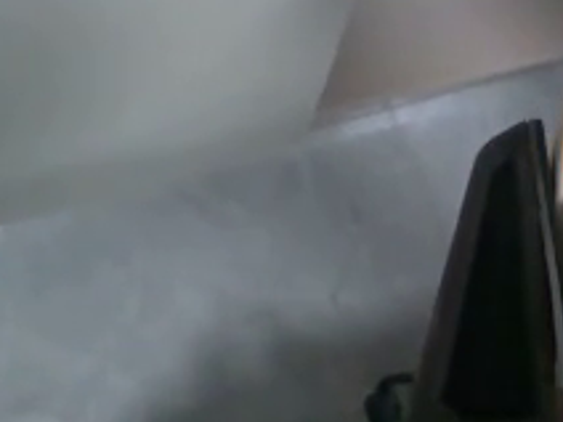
[INFO] more remote of the spot at (46,141) and the spot at (301,118): spot at (301,118)
[INFO] camera range to the spot at (428,94) (meters): 0.806
[INFO] the spot at (142,375) camera depth (meters): 0.774
[INFO] the spot at (203,35) z distance from camera (meters): 0.504
[INFO] lens-to-spot at (152,168) distance (meters): 0.705
[INFO] the spot at (335,1) range from camera (meters): 0.505
[INFO] direct distance the spot at (301,118)–the spot at (428,94) (meters): 0.172
